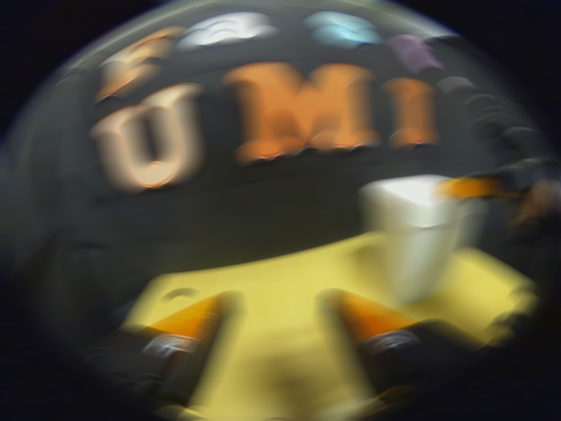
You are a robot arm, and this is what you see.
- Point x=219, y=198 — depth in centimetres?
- 28.1 centimetres
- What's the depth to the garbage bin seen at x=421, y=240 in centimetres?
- 15.2 centimetres
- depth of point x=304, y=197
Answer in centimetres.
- 30.9 centimetres
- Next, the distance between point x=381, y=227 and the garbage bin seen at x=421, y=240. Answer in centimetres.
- 7.3 centimetres
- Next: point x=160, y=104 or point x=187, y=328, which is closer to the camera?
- Point x=187, y=328
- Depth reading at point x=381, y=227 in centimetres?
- 22.4 centimetres
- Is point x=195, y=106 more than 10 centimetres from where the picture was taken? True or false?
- True
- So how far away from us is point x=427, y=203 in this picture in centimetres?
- 13.7 centimetres
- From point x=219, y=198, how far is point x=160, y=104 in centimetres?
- 19.6 centimetres
